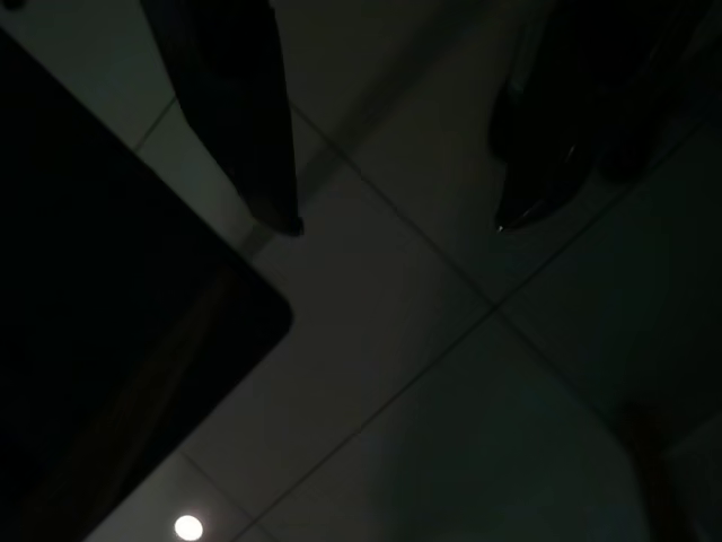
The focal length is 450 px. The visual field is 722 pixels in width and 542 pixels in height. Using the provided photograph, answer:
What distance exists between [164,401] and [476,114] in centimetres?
54.2

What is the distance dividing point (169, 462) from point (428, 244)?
645mm

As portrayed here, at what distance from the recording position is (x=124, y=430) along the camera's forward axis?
401 millimetres

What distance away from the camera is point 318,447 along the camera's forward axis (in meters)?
0.810

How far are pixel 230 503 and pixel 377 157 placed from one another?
2.301 ft

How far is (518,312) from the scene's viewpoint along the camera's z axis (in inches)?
27.36

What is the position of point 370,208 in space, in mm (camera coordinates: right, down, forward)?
(13, -107, 689)

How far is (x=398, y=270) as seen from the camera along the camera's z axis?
0.706 meters

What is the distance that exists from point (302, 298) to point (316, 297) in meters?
0.023

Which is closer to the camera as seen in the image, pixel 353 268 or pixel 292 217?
pixel 292 217

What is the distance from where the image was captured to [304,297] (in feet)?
2.429

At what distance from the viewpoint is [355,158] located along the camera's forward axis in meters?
0.673

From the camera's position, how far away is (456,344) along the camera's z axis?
72.2 cm

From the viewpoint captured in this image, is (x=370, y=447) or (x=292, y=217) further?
(x=370, y=447)

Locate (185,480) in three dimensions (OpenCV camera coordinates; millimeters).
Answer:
(-342, 391, 864)

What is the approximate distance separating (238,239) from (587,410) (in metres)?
0.629

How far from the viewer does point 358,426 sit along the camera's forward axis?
788 millimetres

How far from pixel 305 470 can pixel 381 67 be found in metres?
0.694

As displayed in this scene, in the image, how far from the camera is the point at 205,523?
2.903ft

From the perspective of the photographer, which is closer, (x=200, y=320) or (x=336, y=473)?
(x=200, y=320)

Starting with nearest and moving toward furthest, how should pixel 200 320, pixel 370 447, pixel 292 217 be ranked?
pixel 292 217 → pixel 200 320 → pixel 370 447

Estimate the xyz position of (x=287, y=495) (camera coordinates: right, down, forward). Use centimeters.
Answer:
(-14.2, 40.9, 84.5)

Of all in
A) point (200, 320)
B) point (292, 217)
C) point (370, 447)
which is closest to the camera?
point (292, 217)
